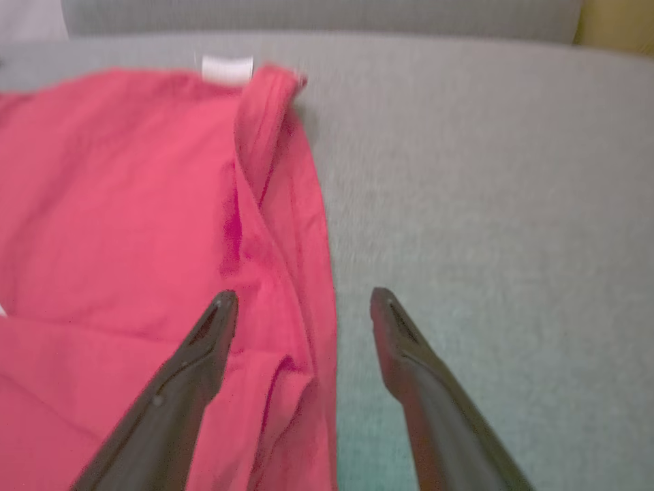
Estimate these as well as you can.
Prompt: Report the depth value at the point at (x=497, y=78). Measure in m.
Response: roughly 0.223 m

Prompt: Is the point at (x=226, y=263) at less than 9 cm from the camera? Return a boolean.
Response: false

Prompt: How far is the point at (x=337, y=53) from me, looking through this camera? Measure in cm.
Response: roughly 23.1 cm

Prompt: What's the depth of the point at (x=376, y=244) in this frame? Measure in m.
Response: roughly 0.161 m

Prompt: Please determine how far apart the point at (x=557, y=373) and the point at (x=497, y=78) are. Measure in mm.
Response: roughly 176 mm

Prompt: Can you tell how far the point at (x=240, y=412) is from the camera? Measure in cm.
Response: roughly 10.8 cm

